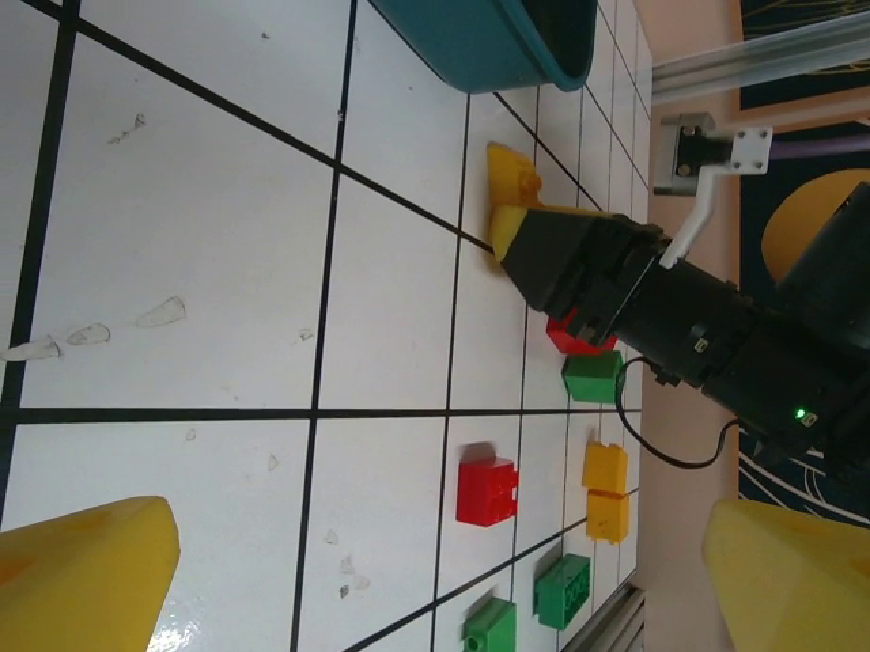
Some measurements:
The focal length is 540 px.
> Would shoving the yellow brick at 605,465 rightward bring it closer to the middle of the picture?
no
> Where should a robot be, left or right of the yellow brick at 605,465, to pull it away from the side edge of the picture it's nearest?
left
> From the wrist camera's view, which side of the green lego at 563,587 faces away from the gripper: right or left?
right
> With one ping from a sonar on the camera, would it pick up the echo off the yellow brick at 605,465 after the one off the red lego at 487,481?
yes
